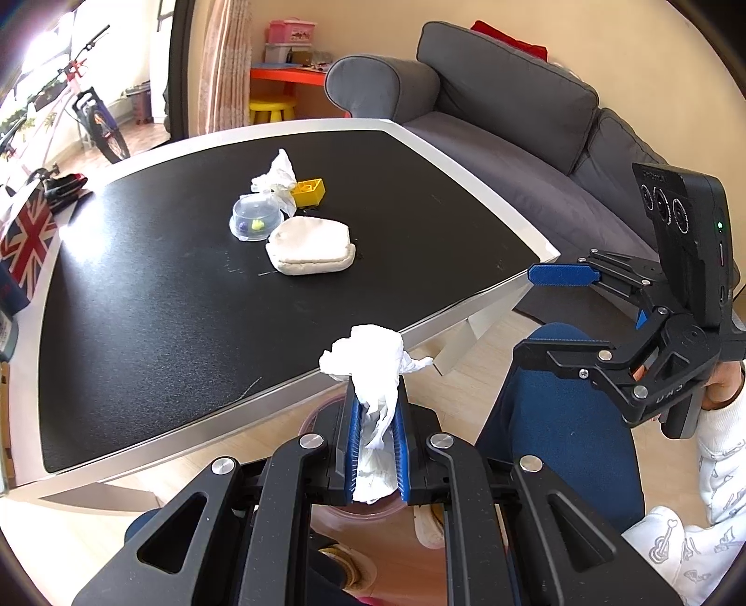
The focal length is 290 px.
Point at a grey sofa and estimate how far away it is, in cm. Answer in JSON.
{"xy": [513, 121], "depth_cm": 86.7}
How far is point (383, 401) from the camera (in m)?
0.102
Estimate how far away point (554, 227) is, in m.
0.645
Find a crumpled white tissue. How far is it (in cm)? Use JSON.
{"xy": [369, 358], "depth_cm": 11.2}
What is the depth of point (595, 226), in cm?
63.1
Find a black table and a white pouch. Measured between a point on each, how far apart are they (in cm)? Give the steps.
Black table: at (139, 304), depth ≈ 19.6 cm
White pouch: at (310, 245), depth ≈ 25.7 cm
Offset across the image ≈ 16.4 cm
Depth offset = 25.7 - 19.6 = 6.1 cm
Total distance = √(offset across the image² + depth offset²) = √(16.4² + 6.1²) = 17.5 cm
